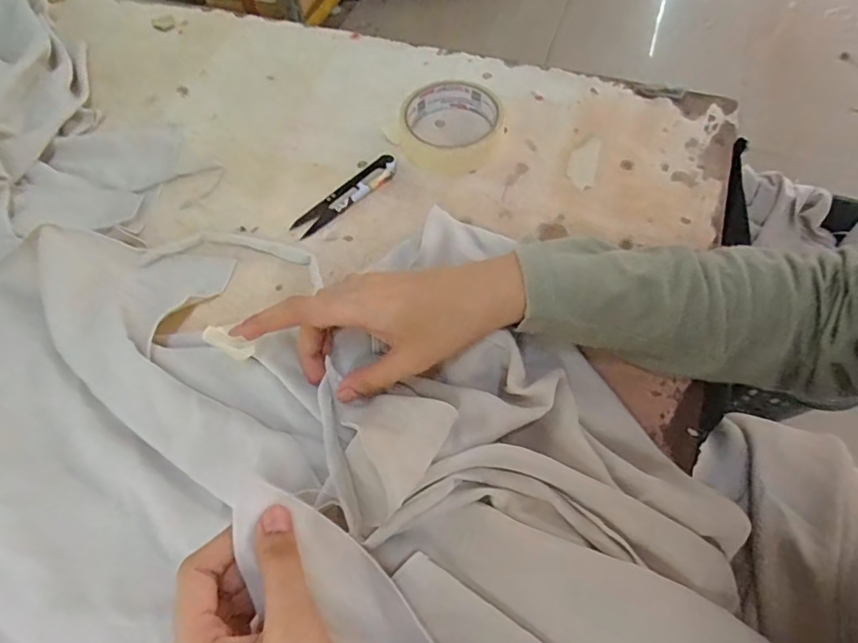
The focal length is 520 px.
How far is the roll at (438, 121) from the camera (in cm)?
45.1
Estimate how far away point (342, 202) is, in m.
0.427
